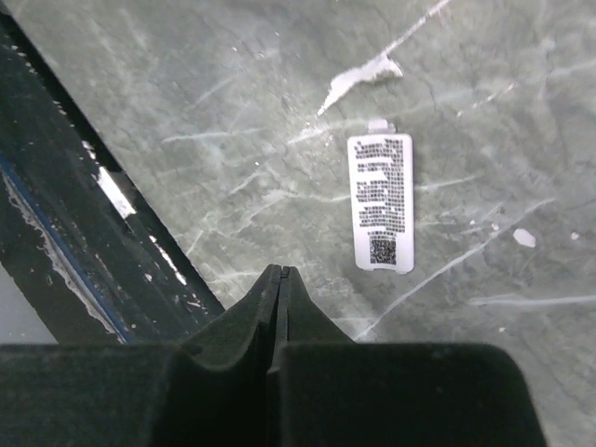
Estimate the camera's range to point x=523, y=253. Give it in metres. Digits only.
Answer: 0.148
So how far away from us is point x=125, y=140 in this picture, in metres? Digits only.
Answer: 0.203
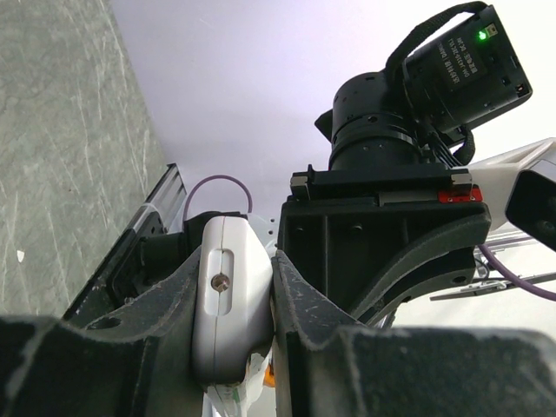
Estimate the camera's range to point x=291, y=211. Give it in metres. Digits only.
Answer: 0.198
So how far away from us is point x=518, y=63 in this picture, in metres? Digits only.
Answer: 0.208
